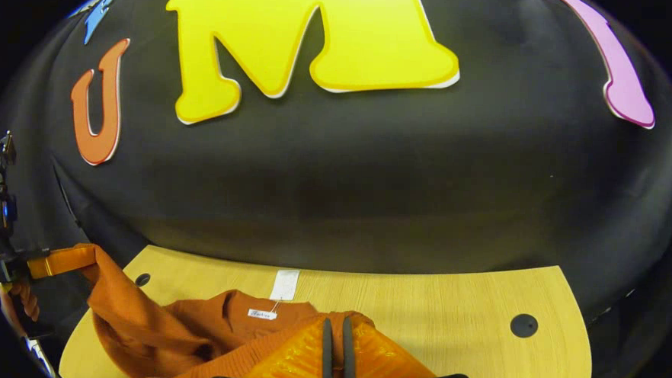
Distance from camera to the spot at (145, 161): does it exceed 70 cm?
No
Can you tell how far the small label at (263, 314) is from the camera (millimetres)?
The depth is 370 mm.
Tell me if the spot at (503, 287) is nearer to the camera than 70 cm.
Yes
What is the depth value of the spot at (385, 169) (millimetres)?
Close to 288 mm.
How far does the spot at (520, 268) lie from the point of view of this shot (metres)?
The depth is 0.364 m.
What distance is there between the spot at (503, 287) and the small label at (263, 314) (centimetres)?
That's roughly 45.6 cm.
